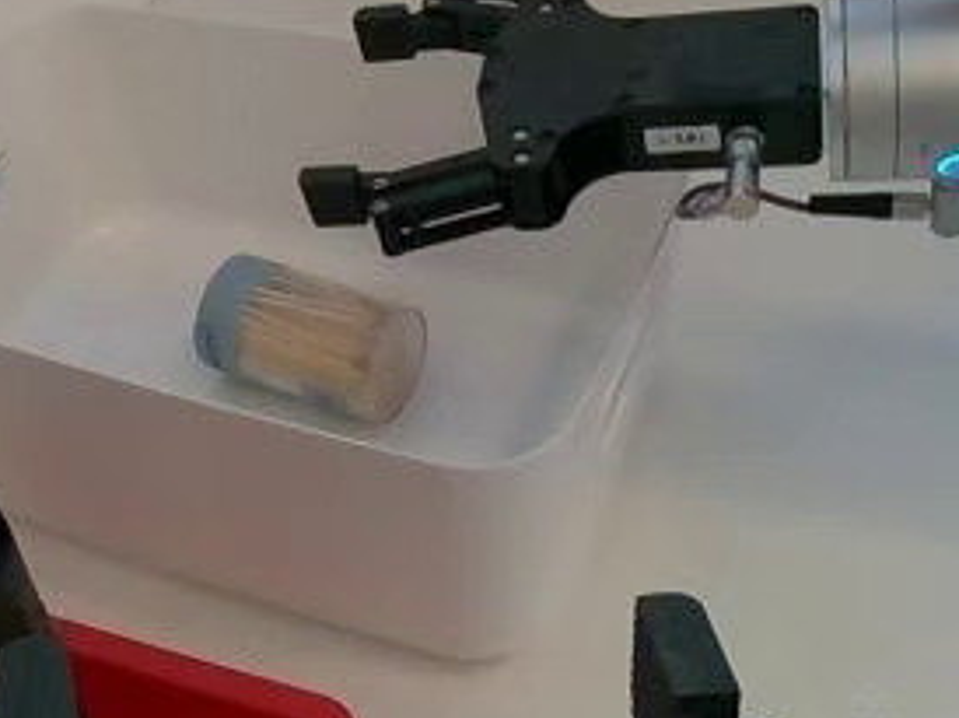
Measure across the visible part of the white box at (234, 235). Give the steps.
Real size ≈ 21.5 cm
Edge pixels: (135, 557), (297, 31)
Size in the image = √((297 − 135)² + (557 − 31)²) = 550 px
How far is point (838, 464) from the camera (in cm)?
50.1
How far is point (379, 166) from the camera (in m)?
0.58
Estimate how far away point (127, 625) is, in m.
0.49
